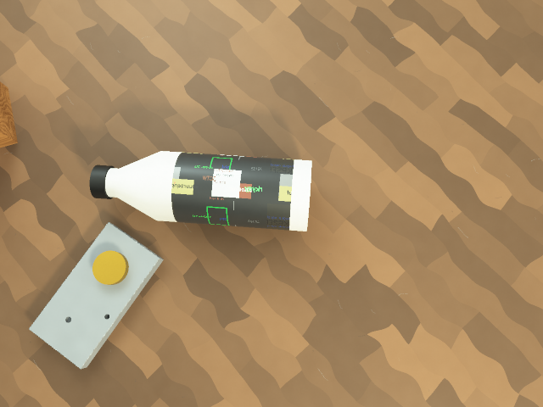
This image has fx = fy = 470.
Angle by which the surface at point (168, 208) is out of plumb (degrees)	40 deg
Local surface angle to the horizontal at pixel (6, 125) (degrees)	90 deg
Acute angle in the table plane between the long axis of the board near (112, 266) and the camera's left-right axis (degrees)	56 deg
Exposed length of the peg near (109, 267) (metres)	0.008m
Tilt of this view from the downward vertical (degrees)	13 deg
